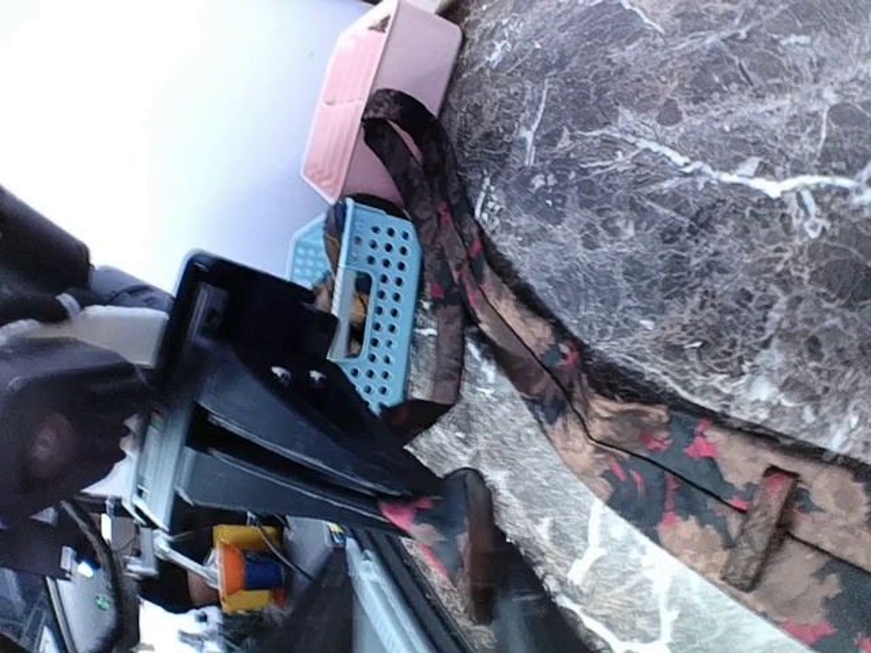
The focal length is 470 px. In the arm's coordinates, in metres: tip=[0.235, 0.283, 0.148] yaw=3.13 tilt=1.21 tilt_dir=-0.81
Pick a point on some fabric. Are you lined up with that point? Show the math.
Fabric: pixel (682, 475)
Where the gripper would land if lowered vertically: (725, 497)
Gap right in the picture ~ -0.021 m
Gap up in the picture ~ 0.011 m
Picture right, in the arm's axes = (cos(yaw), sin(yaw)) = (cos(3.13), sin(3.13)) = (-1.000, 0.012)
Picture up, in the arm's axes = (-sin(yaw), cos(yaw)) = (-0.012, -1.000)
Move = gap right * picture right + gap up * picture up = -0.021 * (-1.000, 0.012) + 0.011 * (-0.012, -1.000) = (0.021, -0.011) m
New position = tip + move = (0.235, 0.283) + (0.021, -0.011) = (0.256, 0.272) m
Distance to move = sqrt(0.021**2 + (-0.011)**2) = 0.024 m
Lined up (within 0.02 m)? 0.024 >= 0.02, so no
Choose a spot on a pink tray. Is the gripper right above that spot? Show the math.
Pink tray: pixel (403, 48)
Where the gripper would land if lowered vertically: (725, 497)
Gap right in the picture ~ -0.185 m
Gap up in the picture ~ 0.402 m
Picture right, in the arm's axes = (cos(yaw), sin(yaw)) = (cos(3.13), sin(3.13)) = (-1.000, 0.012)
Picture up, in the arm's axes = (-sin(yaw), cos(yaw)) = (-0.012, -1.000)
Move = gap right * picture right + gap up * picture up = -0.185 * (-1.000, 0.012) + 0.402 * (-0.012, -1.000) = (0.180, -0.404) m
New position = tip + move = (0.235, 0.283) + (0.180, -0.404) = (0.415, -0.121) m
Distance to move = sqrt(0.180**2 + (-0.404)**2) = 0.442 m
Lined up (within 0.02 m)? 0.442 >= 0.02, so no
